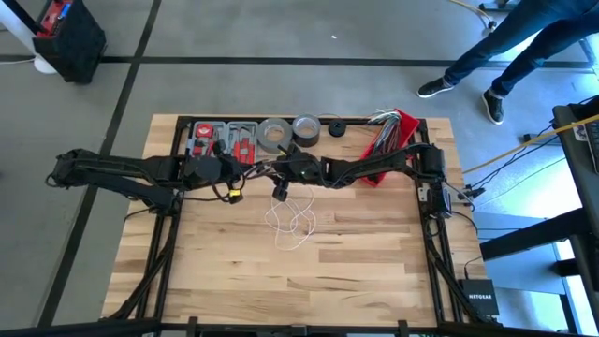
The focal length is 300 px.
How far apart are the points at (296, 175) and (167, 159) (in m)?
0.355
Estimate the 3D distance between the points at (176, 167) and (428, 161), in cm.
62.0
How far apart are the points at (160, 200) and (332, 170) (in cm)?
52.9
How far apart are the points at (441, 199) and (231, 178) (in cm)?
61.9
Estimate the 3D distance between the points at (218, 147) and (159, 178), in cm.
18.1
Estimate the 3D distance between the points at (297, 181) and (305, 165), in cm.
11.4
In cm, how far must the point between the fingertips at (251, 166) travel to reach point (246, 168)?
2.8
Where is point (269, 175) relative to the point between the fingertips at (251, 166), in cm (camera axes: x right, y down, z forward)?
4.9, 3.0, 5.2
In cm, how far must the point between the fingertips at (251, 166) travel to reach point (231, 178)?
9.2
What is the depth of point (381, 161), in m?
0.756
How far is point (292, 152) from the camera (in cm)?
93.7
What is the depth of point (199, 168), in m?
0.700
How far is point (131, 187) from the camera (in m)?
0.858
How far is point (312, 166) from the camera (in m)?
0.809
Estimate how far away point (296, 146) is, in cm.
94.6
